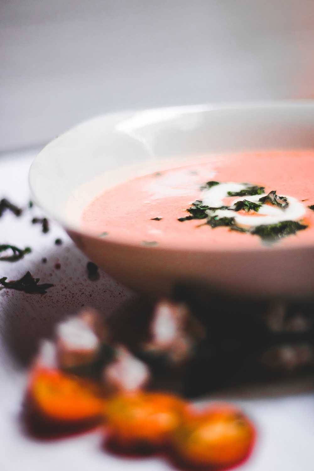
> Calculate the distance from the white cream swirl @ (251,218) to the halved cherry tomato @ (143,419). Answer in a sentence.
The real-world distance between the white cream swirl @ (251,218) and the halved cherry tomato @ (143,419) is approximately 12.5 cm.
> What is the distance between the camera and the white cream swirl? Answer in a sentence.
Seen from the camera, the white cream swirl lies at a depth of 35.2 cm.
> Find the distance between the dark dried basil bit @ (278,230) and the camera. Answer in a sentence.
From the lens, the dark dried basil bit @ (278,230) is about 33.4 cm away.
> Do you think the halved cherry tomato @ (143,419) or the point at (172,138) is closer to the camera? Answer in a sentence.
Of the halved cherry tomato @ (143,419) and the point at (172,138), nearest the camera position is the halved cherry tomato @ (143,419).
> The point at (187,310) is how far from the camera? Answer in a sentence.
Measured from the camera, the point at (187,310) is 28.5 cm away.
> How far is the point at (172,138) from the dark dried basil bit @ (278,230)? Answer in a sentence.
The straight-line distance between the point at (172,138) and the dark dried basil bit @ (278,230) is 14.9 cm.
